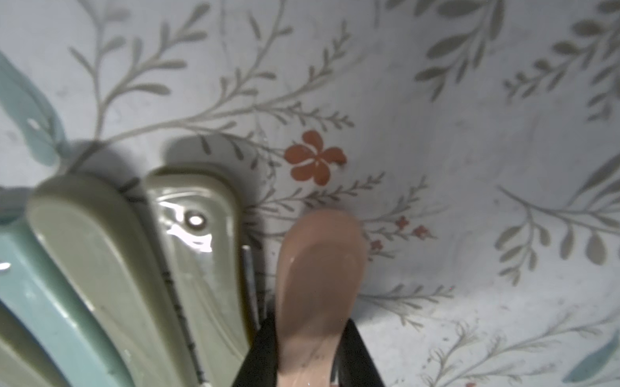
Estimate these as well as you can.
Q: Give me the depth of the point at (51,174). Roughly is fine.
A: 7 cm.
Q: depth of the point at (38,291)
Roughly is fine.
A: 8 cm.
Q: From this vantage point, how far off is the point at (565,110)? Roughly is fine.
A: 6 cm.
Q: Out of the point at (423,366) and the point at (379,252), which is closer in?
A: The point at (379,252).
